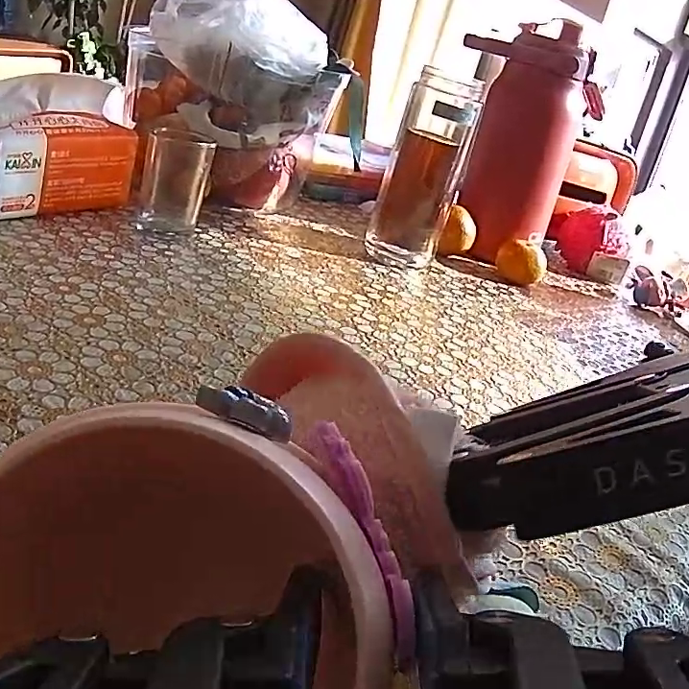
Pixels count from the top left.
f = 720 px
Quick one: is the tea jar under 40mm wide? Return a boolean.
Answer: False
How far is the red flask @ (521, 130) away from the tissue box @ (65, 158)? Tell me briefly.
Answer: Straight-line distance, the red flask to the tissue box: 423mm.
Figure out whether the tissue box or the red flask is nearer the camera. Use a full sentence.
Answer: When the red flask and the tissue box are compared by distance to the camera, the closer is the tissue box.
